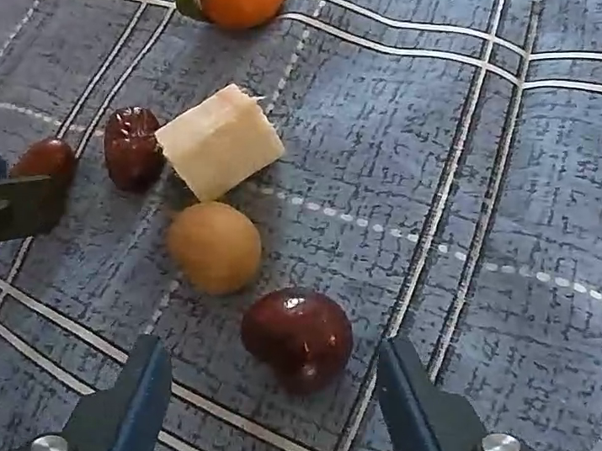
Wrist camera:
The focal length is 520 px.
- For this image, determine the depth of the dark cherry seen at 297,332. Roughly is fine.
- Approximately 0.13m.
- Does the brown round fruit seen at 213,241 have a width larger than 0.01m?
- Yep
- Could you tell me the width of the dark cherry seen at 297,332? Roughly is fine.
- Something like 0.03m.
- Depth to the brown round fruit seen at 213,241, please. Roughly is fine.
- 0.15m from the camera.
